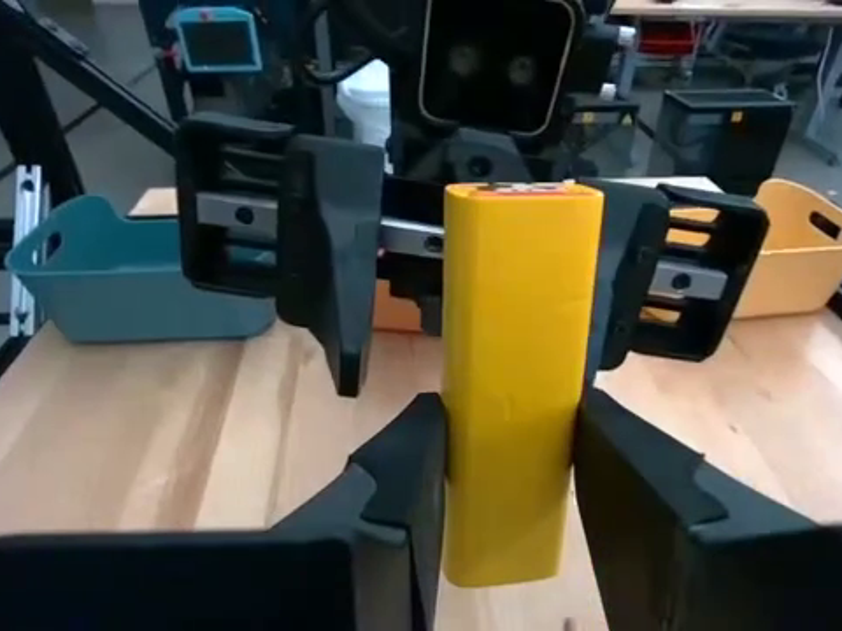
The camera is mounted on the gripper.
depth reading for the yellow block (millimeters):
94
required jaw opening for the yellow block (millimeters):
23
